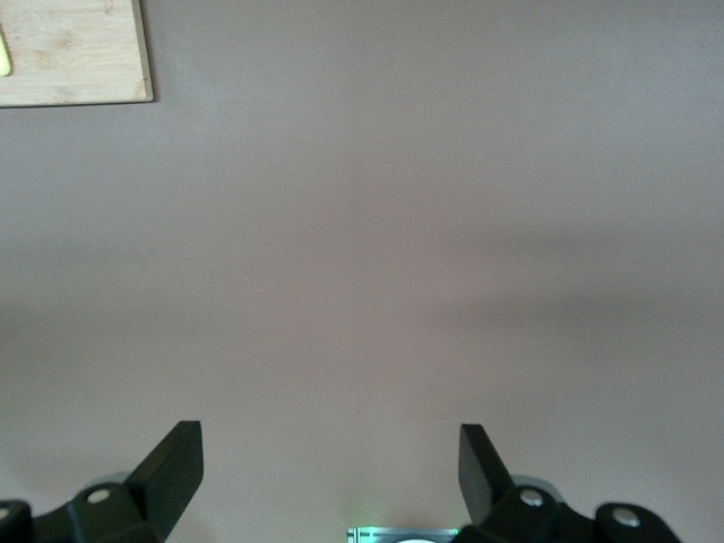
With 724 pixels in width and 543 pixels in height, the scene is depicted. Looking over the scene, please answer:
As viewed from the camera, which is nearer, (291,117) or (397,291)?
(291,117)

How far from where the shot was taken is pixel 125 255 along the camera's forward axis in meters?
0.564

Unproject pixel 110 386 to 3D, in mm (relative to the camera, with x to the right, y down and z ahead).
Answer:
(-365, 162, 622)

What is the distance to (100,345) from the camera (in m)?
0.604

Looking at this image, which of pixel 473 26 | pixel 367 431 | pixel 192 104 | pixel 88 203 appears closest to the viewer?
pixel 473 26

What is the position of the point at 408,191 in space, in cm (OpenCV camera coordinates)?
(5.3, -9.8, 52.5)

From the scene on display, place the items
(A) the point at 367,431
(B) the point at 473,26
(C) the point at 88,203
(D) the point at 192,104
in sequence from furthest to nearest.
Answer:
(A) the point at 367,431
(C) the point at 88,203
(D) the point at 192,104
(B) the point at 473,26

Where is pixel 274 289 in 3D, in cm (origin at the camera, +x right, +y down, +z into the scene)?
(-11.7, 2.0, 56.8)

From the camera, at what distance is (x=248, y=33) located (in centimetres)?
48.2

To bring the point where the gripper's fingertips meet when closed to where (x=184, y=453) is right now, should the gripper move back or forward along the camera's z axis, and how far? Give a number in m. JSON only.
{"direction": "back", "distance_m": 0.028}

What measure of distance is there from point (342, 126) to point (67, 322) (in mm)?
460

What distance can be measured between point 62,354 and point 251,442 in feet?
0.963

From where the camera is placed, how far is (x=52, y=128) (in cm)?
52.2

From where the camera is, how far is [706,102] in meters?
0.482

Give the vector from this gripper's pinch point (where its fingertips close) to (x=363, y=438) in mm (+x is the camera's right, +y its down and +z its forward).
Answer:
(9, 177, 464)

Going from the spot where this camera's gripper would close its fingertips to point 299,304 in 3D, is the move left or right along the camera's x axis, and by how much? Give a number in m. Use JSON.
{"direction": "left", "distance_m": 0.075}

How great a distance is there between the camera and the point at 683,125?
0.489 meters

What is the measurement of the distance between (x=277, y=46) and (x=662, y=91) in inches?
16.93

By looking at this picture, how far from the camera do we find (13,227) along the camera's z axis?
56.0cm

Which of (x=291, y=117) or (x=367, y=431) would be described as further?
(x=367, y=431)

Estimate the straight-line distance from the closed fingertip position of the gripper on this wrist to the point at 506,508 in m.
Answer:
0.074

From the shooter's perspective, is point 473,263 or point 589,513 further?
point 589,513

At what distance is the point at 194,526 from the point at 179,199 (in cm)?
51.8

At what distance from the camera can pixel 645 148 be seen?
49.9 cm

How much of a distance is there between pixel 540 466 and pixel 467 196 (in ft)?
1.338

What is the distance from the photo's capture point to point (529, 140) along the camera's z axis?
502 millimetres

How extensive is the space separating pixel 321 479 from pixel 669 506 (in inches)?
20.17
